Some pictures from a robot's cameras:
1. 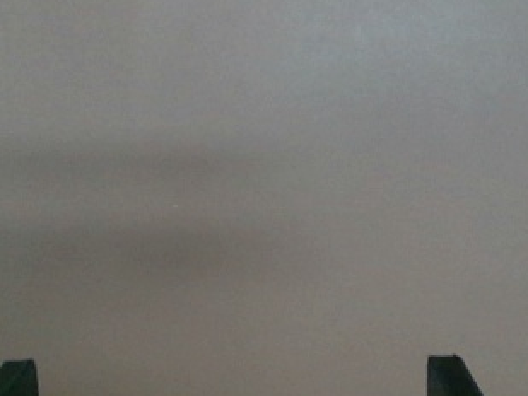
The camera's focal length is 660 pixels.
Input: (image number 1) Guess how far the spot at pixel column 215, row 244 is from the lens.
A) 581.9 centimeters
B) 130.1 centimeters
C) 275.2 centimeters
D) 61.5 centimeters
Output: D
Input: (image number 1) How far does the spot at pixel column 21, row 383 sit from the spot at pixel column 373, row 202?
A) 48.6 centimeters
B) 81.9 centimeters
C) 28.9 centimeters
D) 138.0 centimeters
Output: A
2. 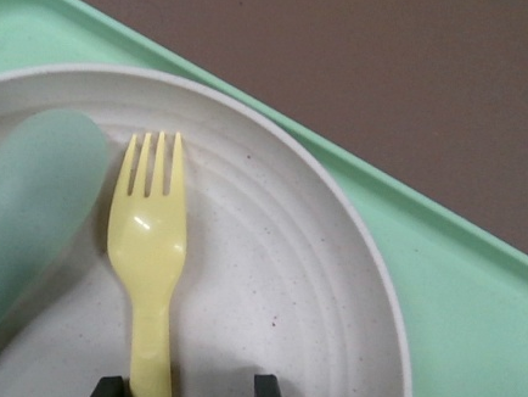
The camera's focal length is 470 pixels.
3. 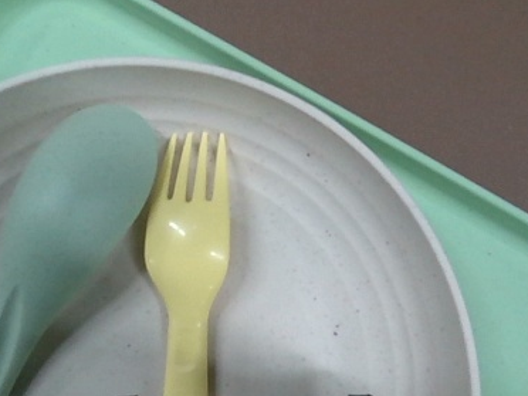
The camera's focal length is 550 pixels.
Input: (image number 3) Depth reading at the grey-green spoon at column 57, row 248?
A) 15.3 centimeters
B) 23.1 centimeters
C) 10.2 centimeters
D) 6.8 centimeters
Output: A
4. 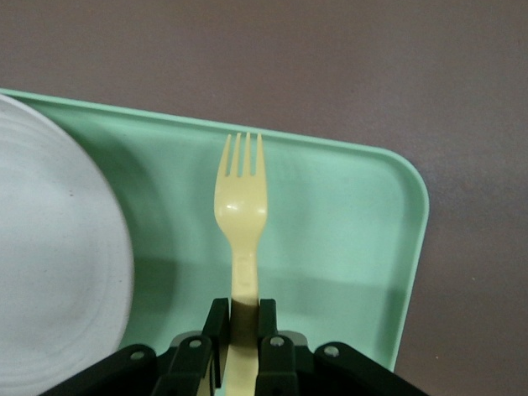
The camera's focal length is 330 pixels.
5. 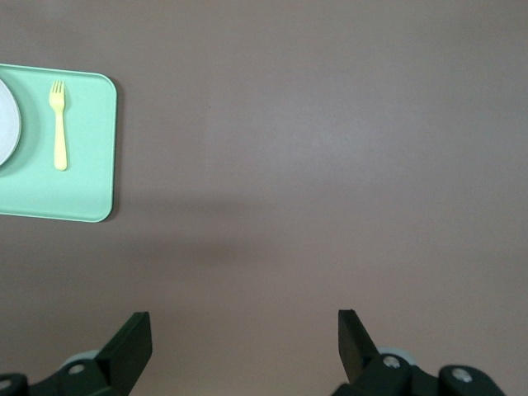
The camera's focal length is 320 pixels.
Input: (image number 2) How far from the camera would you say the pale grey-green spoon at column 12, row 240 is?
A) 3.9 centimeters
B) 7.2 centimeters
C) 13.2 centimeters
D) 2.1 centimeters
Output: C
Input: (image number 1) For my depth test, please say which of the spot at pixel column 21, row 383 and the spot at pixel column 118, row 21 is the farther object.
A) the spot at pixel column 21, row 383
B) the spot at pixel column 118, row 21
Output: B
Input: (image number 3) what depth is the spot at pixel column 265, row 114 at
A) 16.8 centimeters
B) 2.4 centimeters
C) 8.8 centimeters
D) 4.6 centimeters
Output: A
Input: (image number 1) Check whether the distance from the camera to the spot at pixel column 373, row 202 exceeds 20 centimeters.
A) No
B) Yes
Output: B
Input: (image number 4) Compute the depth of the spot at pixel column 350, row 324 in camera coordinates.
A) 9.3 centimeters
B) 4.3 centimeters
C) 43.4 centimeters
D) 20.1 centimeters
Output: D
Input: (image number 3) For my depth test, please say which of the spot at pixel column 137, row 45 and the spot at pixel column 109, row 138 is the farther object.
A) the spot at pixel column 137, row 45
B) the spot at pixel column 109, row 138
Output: A
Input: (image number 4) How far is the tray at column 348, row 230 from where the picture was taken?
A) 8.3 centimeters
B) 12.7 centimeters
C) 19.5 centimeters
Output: C
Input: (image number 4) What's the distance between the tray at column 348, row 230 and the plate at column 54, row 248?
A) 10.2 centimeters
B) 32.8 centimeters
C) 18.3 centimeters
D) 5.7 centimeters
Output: C
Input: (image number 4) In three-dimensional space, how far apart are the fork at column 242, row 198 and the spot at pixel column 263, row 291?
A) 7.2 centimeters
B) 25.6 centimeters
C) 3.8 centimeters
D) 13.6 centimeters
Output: A
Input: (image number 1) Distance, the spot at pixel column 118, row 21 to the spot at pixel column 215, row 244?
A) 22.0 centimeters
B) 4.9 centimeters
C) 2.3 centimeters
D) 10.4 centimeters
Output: A
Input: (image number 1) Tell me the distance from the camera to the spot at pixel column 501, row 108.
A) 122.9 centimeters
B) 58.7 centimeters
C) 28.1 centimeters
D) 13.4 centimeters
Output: B
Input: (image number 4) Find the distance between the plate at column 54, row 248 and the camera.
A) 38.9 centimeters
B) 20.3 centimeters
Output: B
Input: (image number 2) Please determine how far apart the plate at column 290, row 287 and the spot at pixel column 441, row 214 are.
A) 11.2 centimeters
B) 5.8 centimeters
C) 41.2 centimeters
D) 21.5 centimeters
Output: B
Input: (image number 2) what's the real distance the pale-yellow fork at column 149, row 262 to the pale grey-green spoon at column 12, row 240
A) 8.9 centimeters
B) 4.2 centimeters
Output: B
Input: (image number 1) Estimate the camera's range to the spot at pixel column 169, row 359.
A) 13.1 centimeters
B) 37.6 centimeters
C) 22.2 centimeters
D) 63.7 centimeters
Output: D
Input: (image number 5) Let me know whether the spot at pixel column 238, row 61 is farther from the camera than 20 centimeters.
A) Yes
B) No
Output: A
